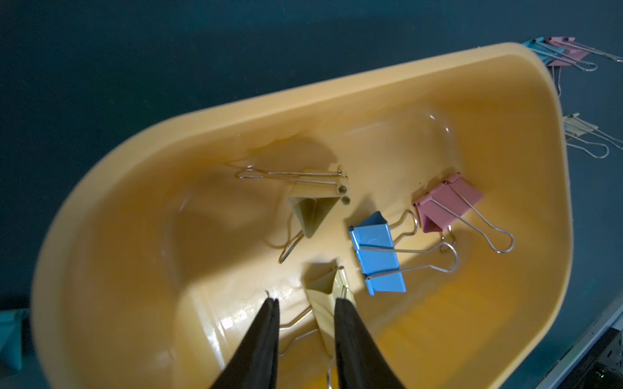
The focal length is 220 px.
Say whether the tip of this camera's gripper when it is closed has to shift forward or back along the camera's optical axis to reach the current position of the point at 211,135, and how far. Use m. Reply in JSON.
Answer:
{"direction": "back", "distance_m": 0.027}

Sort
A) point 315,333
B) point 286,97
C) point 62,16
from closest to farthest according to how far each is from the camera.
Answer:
point 286,97 → point 62,16 → point 315,333

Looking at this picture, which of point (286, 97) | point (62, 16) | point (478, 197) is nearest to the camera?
point (286, 97)

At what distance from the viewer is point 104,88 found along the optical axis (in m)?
0.10

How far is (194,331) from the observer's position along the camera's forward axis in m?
0.12

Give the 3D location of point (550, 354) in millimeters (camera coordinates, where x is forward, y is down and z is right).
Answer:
(274, 196, 305)

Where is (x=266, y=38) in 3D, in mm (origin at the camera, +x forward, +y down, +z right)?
(126, -81, -24)

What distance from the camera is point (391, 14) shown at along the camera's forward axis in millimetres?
156

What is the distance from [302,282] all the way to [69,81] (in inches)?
5.93

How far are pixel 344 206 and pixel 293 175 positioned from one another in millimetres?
41

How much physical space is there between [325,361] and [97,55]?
0.20 m

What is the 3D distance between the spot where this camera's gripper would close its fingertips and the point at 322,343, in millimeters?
69

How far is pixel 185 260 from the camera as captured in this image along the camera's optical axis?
0.374 ft

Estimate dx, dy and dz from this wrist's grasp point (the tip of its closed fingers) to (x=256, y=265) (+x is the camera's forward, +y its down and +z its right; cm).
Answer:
(3.3, -0.8, -3.1)

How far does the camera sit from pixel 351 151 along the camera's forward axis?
0.483ft

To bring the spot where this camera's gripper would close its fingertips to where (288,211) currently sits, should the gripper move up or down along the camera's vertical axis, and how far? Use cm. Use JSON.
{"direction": "up", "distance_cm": 3.8}

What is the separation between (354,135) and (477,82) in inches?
2.87

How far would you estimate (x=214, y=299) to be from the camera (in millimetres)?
120

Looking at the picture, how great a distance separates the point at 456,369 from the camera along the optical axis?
5.01 inches

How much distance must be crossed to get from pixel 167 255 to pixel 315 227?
0.261 ft

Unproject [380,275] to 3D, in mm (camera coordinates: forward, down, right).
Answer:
(147, 55, 48)

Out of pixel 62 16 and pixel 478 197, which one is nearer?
pixel 62 16

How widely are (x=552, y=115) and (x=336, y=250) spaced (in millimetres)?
138

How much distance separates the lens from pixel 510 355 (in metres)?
0.13

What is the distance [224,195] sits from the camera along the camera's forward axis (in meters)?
0.12

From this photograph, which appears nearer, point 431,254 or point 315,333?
point 315,333

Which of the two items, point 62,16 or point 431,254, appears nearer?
point 62,16
